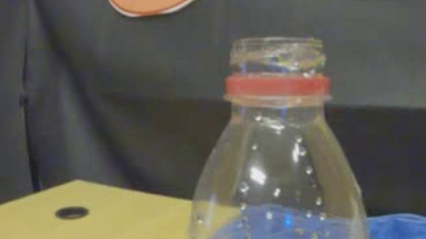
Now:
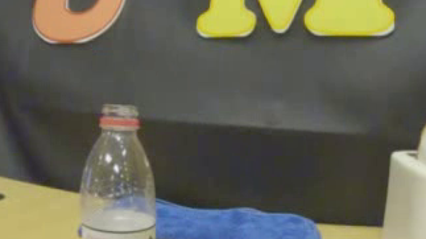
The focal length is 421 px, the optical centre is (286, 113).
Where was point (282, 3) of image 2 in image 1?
out of view
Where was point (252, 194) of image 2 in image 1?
[409, 194]
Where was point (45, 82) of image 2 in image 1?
[130, 64]
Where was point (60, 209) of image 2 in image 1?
[161, 225]
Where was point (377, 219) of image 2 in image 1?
out of view
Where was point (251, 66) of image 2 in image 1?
[402, 27]
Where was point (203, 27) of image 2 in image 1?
out of view
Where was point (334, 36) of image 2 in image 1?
out of view
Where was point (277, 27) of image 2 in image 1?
out of view
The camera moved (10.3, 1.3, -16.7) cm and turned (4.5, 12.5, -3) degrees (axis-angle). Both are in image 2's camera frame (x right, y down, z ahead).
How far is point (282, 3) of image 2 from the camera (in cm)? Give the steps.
Same point in image 1: out of view, so can't triangulate
Depth by eye ≈ 68.8 cm
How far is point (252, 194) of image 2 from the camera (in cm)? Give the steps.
Same point in image 1: (409, 194)
Lens distortion: too large to triangulate
Depth by eye ≈ 70.0 cm
